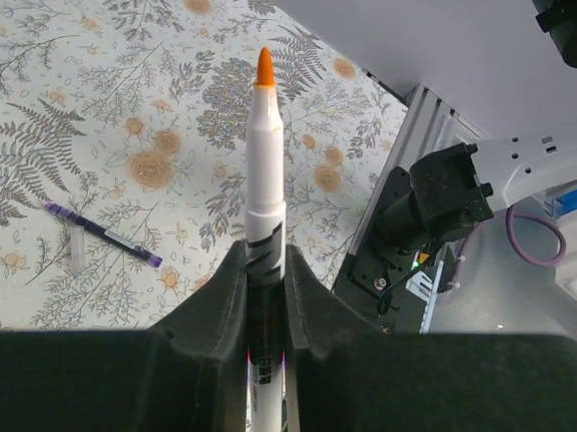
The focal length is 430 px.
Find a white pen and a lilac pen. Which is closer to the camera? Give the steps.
White pen: at (266, 152), depth ~ 9.2 cm
Lilac pen: at (60, 212), depth ~ 38.7 cm
Depths: 9.2 < 38.7
Closer: white pen
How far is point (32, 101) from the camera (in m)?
0.430
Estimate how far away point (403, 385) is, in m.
0.032
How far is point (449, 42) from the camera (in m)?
0.673
